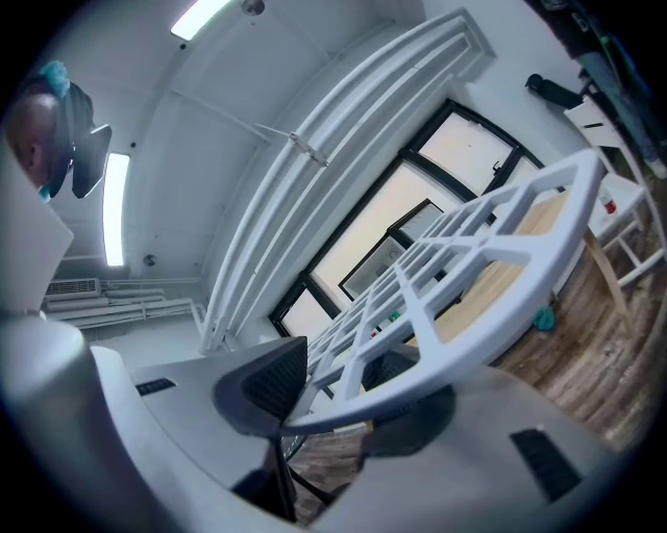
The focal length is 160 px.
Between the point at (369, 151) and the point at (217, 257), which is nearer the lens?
The point at (369, 151) is closest.
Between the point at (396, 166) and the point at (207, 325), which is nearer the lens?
The point at (396, 166) is closest.
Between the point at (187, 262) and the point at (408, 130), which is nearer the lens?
The point at (408, 130) is closest.
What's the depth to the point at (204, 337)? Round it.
1.7 meters or so.
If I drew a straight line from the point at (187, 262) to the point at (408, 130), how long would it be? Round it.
My estimate is 3.5 meters.
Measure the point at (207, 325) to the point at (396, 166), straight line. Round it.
I get 2.7 meters.
